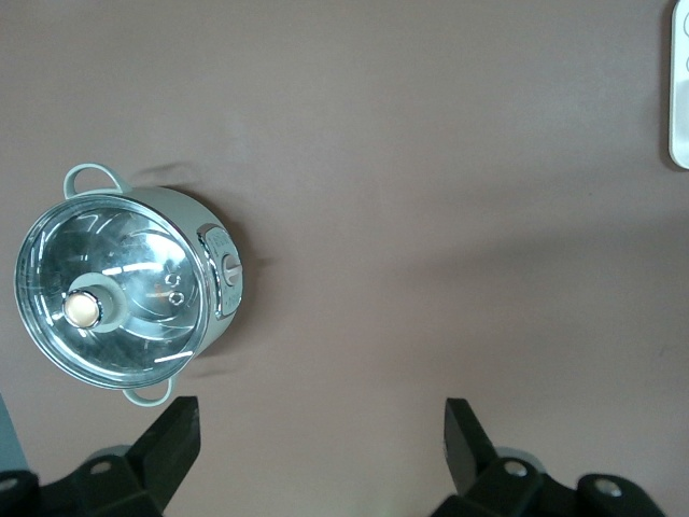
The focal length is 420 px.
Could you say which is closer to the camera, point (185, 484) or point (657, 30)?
point (657, 30)

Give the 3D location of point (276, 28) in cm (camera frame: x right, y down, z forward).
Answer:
(-9.5, -31.1, 55.0)

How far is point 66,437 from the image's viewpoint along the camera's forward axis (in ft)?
2.288

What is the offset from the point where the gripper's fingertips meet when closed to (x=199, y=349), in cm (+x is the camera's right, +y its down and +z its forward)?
(-17.5, 4.5, 35.5)

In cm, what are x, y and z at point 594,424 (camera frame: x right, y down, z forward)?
(37.5, 24.6, 62.9)

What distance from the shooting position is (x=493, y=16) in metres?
0.530

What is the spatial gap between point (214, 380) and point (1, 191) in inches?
16.81

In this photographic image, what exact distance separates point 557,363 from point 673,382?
0.561 ft

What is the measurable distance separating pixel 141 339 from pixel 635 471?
75.2cm

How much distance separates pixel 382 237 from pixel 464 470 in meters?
0.480

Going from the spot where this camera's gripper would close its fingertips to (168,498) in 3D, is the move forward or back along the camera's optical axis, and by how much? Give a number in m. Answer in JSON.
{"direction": "back", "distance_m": 0.039}

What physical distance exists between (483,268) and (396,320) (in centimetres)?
14.6

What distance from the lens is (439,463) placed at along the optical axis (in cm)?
66.0

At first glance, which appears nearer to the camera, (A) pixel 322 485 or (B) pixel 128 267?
(B) pixel 128 267

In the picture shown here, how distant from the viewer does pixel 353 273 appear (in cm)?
60.8

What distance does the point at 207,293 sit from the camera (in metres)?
0.493

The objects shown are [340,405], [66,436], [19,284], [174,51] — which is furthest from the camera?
[66,436]

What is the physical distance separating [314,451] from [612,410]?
46.1 cm

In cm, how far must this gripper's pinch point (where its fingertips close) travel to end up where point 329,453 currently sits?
56.2

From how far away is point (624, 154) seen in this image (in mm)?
551

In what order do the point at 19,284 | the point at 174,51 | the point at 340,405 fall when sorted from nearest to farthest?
the point at 19,284
the point at 174,51
the point at 340,405

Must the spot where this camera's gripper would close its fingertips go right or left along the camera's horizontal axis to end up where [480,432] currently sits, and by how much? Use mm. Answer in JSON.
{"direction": "right", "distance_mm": 51}

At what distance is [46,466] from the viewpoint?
0.711 metres

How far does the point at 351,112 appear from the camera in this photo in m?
0.565

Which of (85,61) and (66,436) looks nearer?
(85,61)

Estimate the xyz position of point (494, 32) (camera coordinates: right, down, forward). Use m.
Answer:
(0.189, -0.297, 0.533)

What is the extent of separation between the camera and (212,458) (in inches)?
27.03
